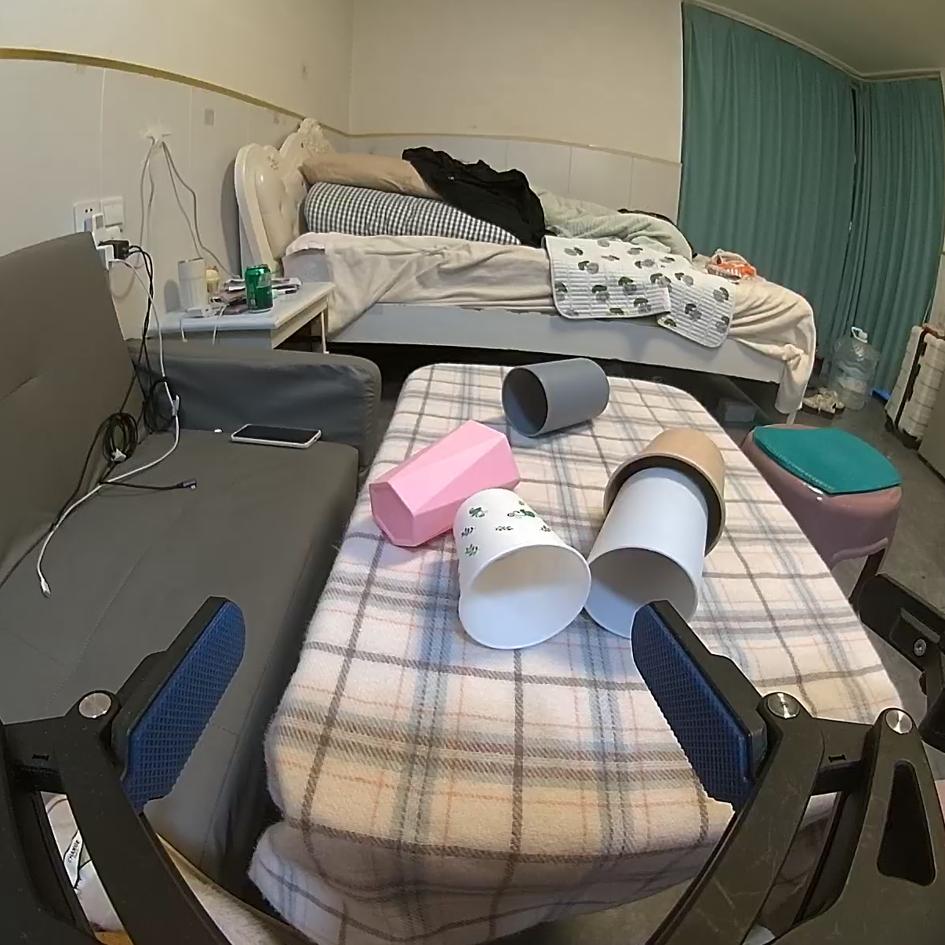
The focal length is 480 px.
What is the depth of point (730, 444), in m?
0.487
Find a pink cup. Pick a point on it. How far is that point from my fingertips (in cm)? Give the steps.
Where the fingertips would meet: pixel (437, 592), depth ≈ 13.1 cm
Pink cup: pixel (416, 498), depth ≈ 30.7 cm
Ahead = object depth - fingertip depth = 30.7 - 13.1 = 17.6 cm
Right of the fingertips ≈ -1.3 cm
Down from the fingertips ≈ -1.5 cm
Straight-line distance = √(ahead² + right² + down²) = √(17.6² + (-1.3)² + (-1.5)²) = 17.7 cm
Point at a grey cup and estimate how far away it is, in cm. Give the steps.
Location: (547, 395)
Opposite edges: (550, 361), (561, 428)
Apparent size = √((561 - 550)² + (428 - 361)²) = 68 px
Actual size ≈ 6.8 cm
Depth = focal length · actual size / apparent size = 480 · 6.8 / 68 = 48.0 cm
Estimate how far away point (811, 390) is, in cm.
218.6
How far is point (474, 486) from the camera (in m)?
0.327
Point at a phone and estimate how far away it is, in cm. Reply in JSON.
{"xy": [251, 434], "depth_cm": 87.5}
